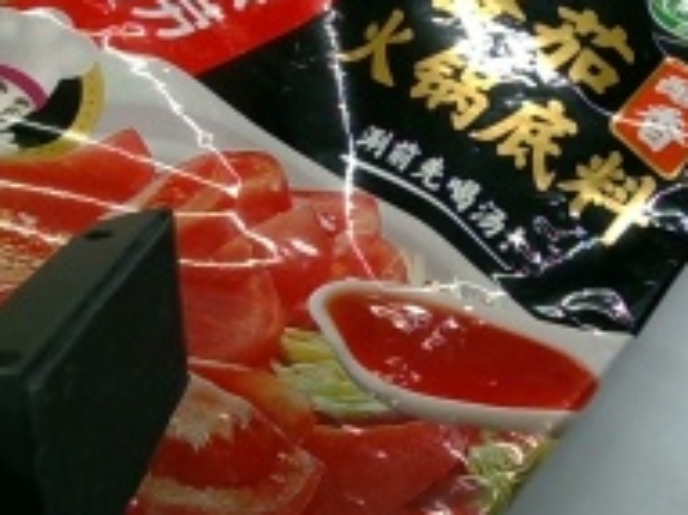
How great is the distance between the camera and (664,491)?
149mm

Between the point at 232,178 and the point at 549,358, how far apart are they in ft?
0.215

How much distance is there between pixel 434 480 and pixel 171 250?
0.054 meters

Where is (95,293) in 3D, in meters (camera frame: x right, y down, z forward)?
(-0.023, 0.003, 0.076)

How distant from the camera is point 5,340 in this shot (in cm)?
6.9

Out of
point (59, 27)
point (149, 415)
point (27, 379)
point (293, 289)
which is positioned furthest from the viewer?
point (59, 27)

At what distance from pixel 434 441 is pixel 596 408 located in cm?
5.1

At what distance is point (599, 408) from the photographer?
157mm

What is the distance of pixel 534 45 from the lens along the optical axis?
0.534 ft

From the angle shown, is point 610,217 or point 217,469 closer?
point 217,469

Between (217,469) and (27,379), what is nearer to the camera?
(27,379)

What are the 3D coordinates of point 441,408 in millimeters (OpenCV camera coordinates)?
(16, 24, 126)

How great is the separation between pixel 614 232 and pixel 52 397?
0.110 metres

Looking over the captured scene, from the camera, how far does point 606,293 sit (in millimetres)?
138

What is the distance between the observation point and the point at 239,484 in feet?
0.368

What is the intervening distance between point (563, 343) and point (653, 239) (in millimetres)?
30

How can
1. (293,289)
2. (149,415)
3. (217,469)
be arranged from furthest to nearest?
1. (293,289)
2. (217,469)
3. (149,415)

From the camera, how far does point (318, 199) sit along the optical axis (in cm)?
15.0

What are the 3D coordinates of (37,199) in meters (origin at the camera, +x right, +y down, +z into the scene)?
(-0.051, -0.010, 0.135)

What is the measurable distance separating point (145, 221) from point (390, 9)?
101mm

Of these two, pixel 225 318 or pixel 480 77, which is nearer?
pixel 225 318

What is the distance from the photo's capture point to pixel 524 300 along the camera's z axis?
0.139 metres

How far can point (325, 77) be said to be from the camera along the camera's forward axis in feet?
0.546
